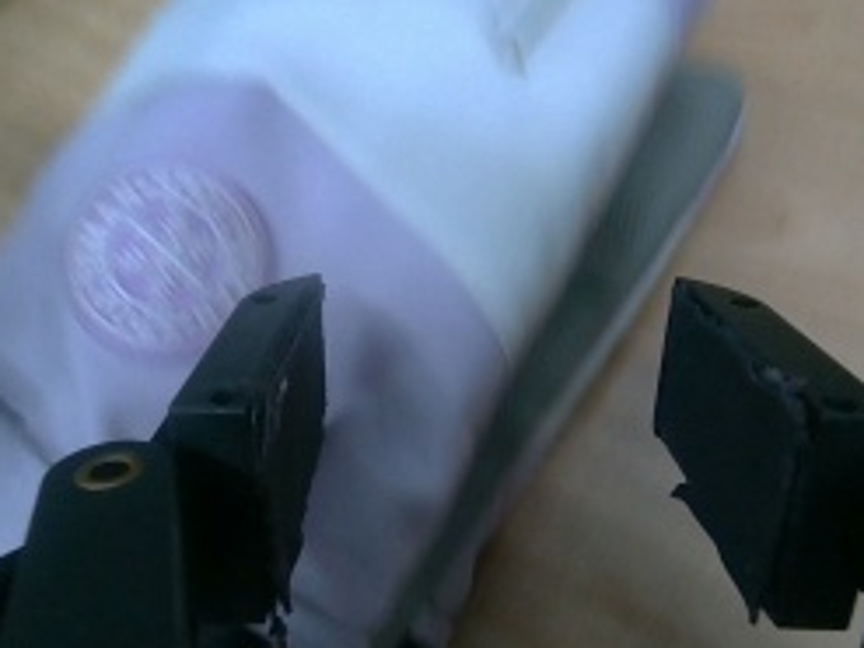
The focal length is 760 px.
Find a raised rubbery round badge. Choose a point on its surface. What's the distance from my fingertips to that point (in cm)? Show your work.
Where the fingertips would meet: pixel (478, 348), depth ≈ 11.2 cm
Raised rubbery round badge: pixel (166, 257), depth ≈ 9.3 cm
Forward = object depth − fingertip depth = 9.3 − 11.2 = -1.9 cm
Right of the fingertips ≈ -4.0 cm
Down from the fingertips ≈ -1.2 cm
Total distance = √(forward² + right² + down²) = √((-1.9)² + (-4.0)² + (-1.2)²) = 4.6 cm
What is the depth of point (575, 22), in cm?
11.1
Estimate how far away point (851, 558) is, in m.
0.071
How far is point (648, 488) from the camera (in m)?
0.153
